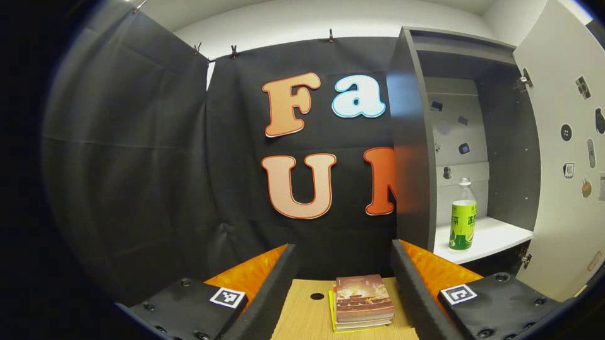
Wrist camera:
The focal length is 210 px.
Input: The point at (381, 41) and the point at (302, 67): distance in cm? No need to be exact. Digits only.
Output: 45
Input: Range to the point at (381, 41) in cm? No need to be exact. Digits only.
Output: 78
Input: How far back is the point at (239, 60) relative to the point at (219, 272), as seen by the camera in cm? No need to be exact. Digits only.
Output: 19
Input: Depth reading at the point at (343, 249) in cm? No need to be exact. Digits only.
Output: 84
